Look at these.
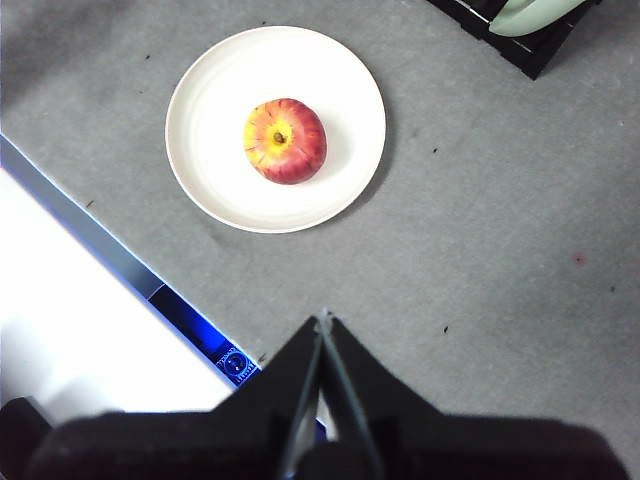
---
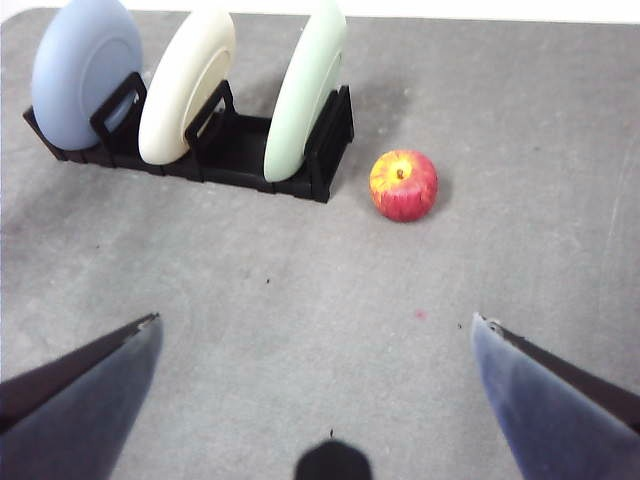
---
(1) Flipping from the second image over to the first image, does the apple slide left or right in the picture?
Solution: Left.
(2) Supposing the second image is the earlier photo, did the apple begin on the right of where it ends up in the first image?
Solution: Yes.
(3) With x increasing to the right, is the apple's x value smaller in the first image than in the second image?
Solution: Yes.
